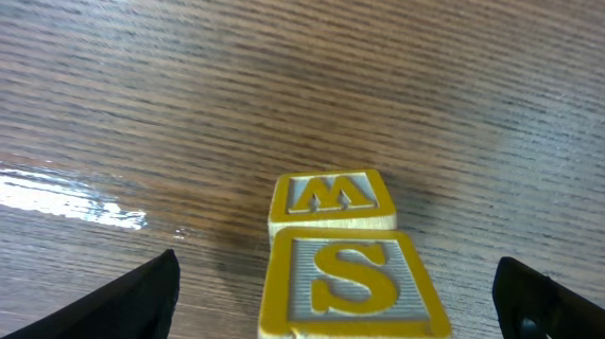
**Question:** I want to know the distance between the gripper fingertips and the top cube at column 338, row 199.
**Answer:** Estimated at 22 mm.

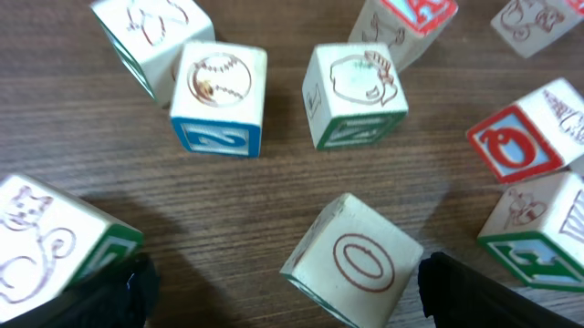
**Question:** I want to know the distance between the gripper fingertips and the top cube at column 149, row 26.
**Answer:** Estimated at 102 mm.

